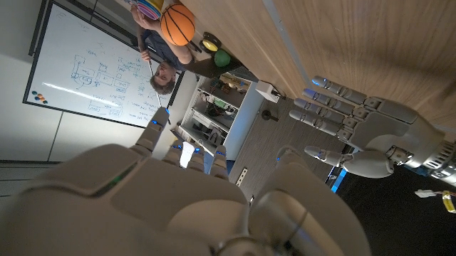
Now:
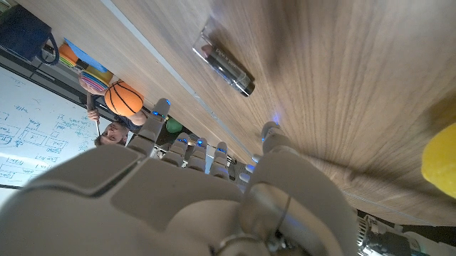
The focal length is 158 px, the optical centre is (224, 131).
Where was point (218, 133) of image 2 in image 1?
[276, 57]
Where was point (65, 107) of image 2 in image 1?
[122, 50]
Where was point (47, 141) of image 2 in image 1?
[115, 82]
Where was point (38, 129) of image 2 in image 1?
[106, 71]
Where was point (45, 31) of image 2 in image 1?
out of view
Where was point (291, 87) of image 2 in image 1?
out of view
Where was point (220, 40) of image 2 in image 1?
out of view
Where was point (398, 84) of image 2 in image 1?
out of view
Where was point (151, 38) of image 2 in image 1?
out of view
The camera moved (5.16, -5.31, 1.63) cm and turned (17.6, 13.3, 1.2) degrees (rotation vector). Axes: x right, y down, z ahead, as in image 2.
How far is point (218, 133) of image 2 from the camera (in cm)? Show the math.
Match in image 1: (276, 57)
Lens distortion: small, but non-square pixels can throw off triangulation
Estimated depth ≈ 49.5 cm
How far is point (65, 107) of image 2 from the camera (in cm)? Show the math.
Match in image 1: (122, 50)
Lens distortion: small, but non-square pixels can throw off triangulation
Estimated depth ≈ 141.5 cm
